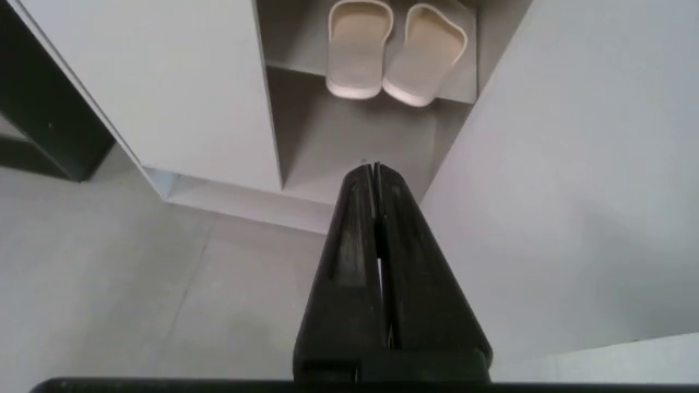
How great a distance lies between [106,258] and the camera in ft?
2.535

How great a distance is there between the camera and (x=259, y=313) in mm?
752

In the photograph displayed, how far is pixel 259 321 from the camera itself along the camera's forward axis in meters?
0.745

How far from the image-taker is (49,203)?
2.674 ft

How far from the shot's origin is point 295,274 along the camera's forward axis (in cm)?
79.1

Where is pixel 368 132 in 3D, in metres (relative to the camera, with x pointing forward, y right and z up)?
(0.743, 0.048, 0.132)

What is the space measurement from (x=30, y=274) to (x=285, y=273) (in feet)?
1.745

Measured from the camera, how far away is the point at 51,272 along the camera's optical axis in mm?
753

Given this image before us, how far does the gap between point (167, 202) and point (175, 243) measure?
105mm

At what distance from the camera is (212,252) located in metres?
0.796

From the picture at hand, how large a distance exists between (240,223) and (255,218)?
3.6 centimetres

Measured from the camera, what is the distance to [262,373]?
2.286 ft

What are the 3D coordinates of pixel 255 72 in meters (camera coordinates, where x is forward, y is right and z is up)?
(0.458, -0.116, 0.159)

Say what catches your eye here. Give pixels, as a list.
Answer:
- cream slippers (424, 63)

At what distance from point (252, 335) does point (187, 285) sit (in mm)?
179
